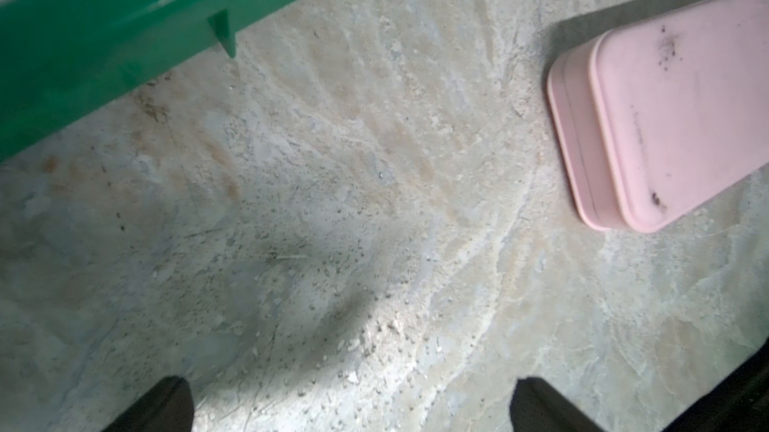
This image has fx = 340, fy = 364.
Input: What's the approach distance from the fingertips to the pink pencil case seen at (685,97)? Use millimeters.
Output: Something like 101mm.
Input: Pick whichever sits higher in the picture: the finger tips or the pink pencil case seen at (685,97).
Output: The pink pencil case seen at (685,97) is higher in the picture.
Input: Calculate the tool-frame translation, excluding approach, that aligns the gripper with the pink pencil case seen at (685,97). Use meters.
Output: Aligning the claw with the pink pencil case seen at (685,97) in the gripper's frame takes 0.158m to the right and 0.056m up.
